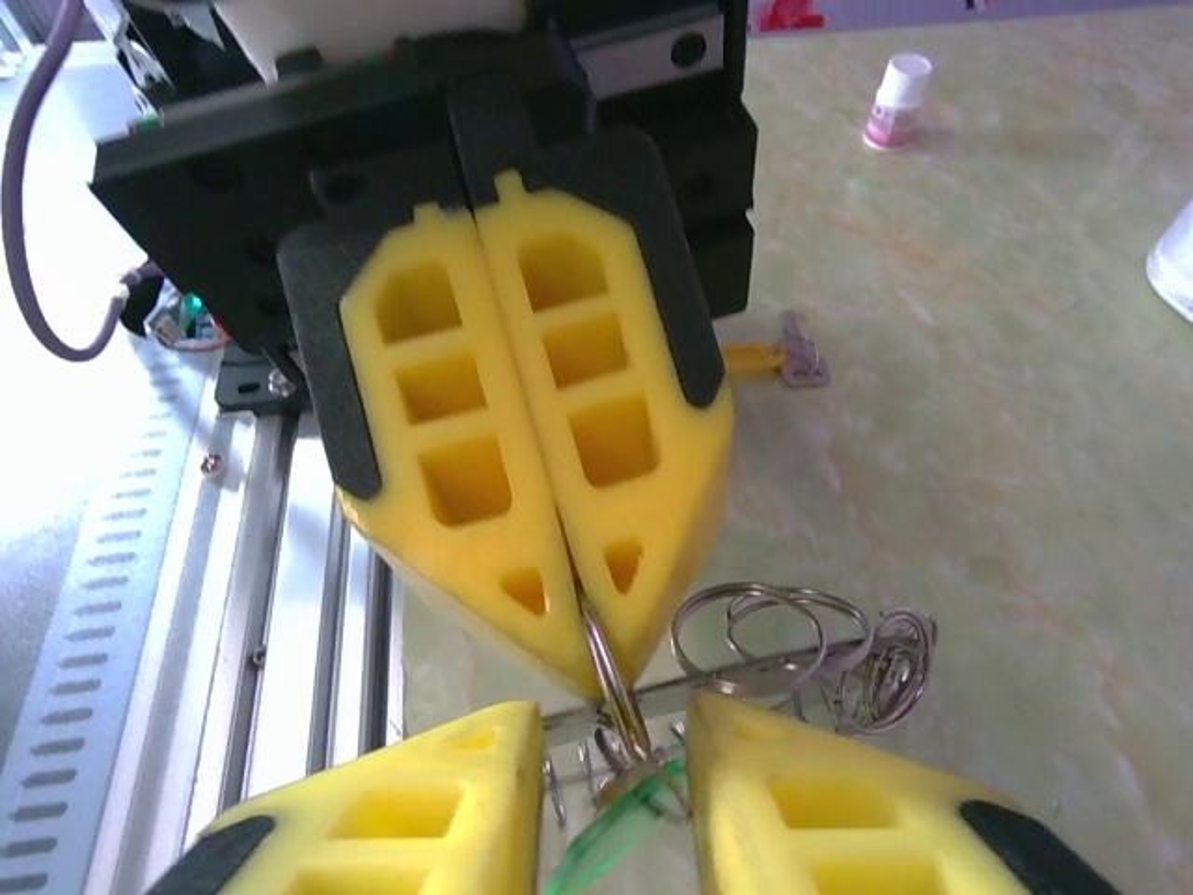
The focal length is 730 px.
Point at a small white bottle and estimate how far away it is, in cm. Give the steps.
Pixel: (899, 99)
Edges: (875, 94), (919, 107)
Apparent size = sqrt((919 - 875)**2 + (107 - 94)**2) = 46 px
Real size ~ 2.8 cm
Distance = focal length * real size / apparent size = 730 * 2.8 / 46 = 44.4 cm
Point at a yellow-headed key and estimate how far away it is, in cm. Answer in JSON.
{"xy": [761, 360], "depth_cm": 36.2}
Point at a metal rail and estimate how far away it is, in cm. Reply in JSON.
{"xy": [280, 560], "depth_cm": 30.9}
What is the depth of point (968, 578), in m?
0.298
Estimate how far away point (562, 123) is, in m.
0.103
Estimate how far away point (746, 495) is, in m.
0.322
